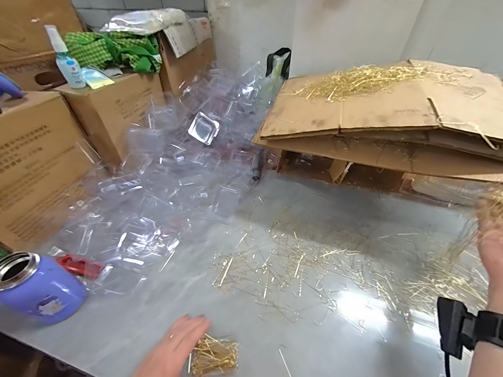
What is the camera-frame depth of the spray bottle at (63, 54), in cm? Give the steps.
Edge pixels: (44, 25), (82, 88)
Physical span across the view ≈ 16.7 cm
Span in pixels = √((82 − 44)² + (88 − 25)²) = 74 px
Focal length ≈ 210 px
Depth = focal length × physical span / span in pixels = 210 × 16.7 / 74 = 47.4 cm
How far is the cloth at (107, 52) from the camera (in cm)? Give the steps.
Edge pixels: (67, 48), (159, 54)
Physical span across the view ≈ 25.9 cm
Span in pixels = √((159 − 67)² + (54 − 48)²) = 92 px
Depth = focal length × physical span / span in pixels = 210 × 25.9 / 92 = 59.1 cm
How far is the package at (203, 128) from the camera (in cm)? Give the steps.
Edge pixels: (192, 121), (216, 136)
Physical span across the view ≈ 9.0 cm
Span in pixels = √((216 − 192)² + (136 − 121)²) = 28 px
Depth = focal length × physical span / span in pixels = 210 × 9.0 / 28 = 67.5 cm
